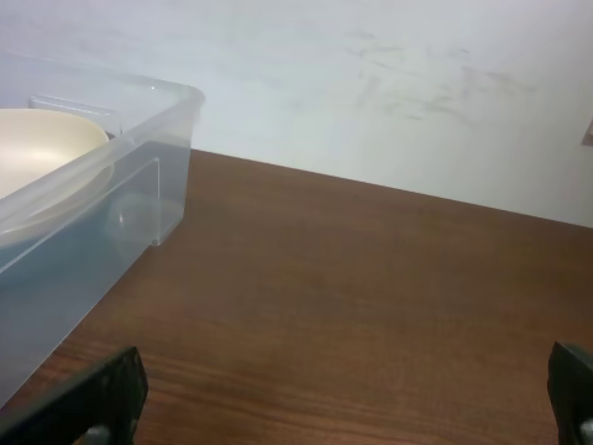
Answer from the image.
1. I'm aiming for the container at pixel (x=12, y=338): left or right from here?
left
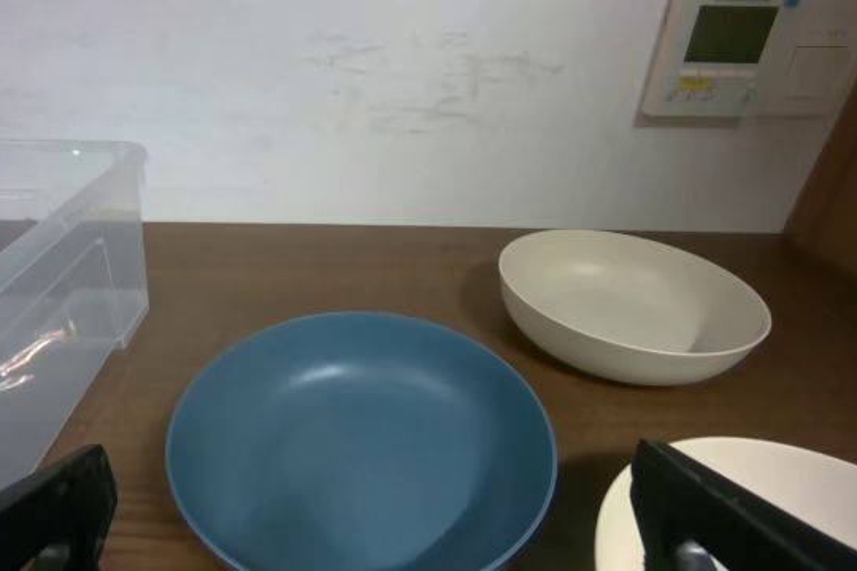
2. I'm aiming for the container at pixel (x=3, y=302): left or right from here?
left
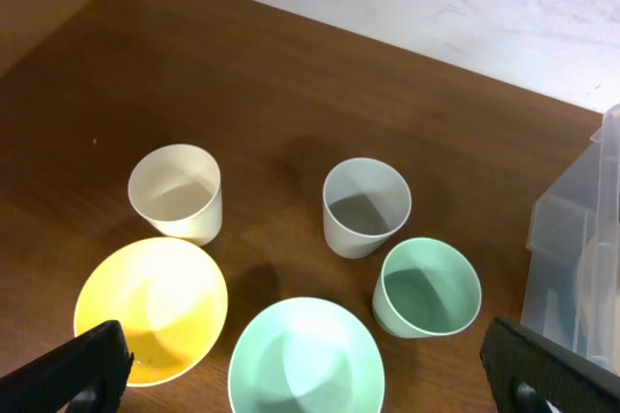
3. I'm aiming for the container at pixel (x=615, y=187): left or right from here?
right
